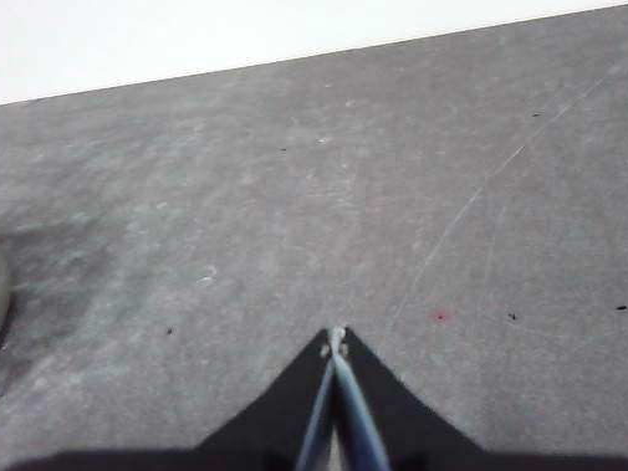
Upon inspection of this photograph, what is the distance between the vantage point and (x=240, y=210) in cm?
43.8

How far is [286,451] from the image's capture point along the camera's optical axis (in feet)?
0.254

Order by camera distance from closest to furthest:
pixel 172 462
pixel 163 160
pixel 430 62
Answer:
1. pixel 172 462
2. pixel 163 160
3. pixel 430 62

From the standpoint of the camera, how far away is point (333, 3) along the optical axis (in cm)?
71.3

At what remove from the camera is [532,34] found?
638 millimetres

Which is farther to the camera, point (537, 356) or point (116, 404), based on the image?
point (116, 404)

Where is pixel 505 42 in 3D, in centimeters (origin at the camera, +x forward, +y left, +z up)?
(63.2, -21.8, 22.0)

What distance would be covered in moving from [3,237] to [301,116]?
0.291 meters

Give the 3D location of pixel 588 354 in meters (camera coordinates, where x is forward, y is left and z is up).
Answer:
(0.256, -0.127, -0.055)

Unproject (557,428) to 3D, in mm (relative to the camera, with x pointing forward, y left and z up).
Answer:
(229, -101, -80)

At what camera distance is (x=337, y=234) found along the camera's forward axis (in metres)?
0.383

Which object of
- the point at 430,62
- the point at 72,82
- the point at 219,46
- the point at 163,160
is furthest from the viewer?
the point at 72,82

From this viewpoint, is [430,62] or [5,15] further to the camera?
[5,15]

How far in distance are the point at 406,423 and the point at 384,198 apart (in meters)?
0.330

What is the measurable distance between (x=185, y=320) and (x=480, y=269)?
0.177m

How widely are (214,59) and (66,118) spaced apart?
0.677 ft

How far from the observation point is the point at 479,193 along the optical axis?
0.386 m

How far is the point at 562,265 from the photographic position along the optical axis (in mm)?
308

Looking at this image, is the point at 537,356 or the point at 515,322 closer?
the point at 537,356

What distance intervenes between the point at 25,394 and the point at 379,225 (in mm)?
233

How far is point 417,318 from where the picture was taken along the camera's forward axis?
0.299 metres

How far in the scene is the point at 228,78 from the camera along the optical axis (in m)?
0.736

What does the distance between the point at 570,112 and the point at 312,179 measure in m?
0.220
